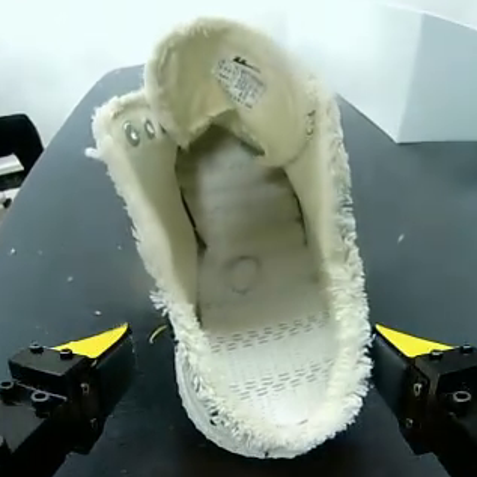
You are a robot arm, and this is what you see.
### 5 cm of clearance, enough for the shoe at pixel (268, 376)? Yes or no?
No

